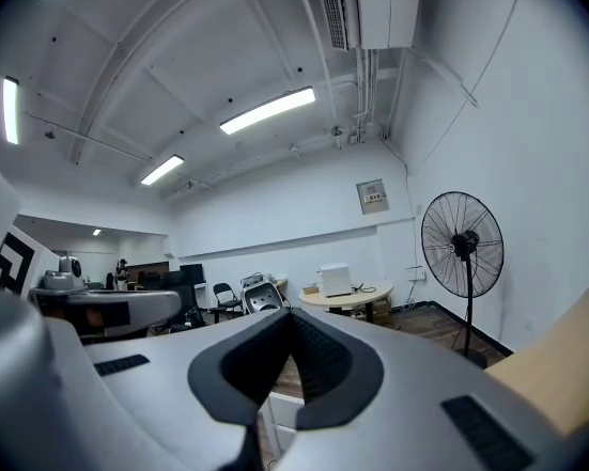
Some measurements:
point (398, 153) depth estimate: 8 feet
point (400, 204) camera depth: 8 feet
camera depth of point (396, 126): 7 feet
